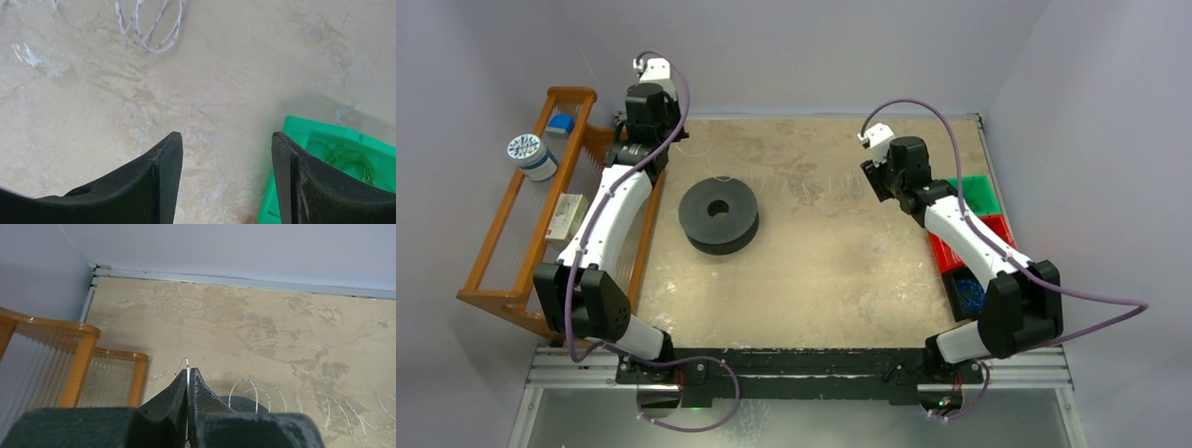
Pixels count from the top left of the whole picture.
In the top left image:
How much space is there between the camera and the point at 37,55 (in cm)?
27.1

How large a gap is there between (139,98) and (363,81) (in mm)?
289

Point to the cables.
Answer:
(150, 11)

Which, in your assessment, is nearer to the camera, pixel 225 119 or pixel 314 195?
pixel 314 195

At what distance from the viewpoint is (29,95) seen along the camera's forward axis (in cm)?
27.1

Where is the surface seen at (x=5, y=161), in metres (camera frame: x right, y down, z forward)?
(-0.167, 0.043, 0.269)

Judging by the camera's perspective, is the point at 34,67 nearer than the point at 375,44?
Yes

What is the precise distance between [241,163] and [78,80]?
0.615 feet

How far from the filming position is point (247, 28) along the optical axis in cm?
31.8

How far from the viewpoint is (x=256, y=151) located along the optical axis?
328 mm

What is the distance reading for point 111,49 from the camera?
28.5 centimetres

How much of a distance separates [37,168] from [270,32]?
0.274 meters

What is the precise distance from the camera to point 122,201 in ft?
0.229

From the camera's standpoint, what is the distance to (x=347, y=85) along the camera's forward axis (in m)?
0.355

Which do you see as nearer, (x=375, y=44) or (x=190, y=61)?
(x=190, y=61)

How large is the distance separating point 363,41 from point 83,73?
34.3 cm

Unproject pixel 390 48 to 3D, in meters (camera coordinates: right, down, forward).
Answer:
(0.269, -0.090, 0.372)

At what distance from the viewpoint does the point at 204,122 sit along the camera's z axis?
31.1 centimetres
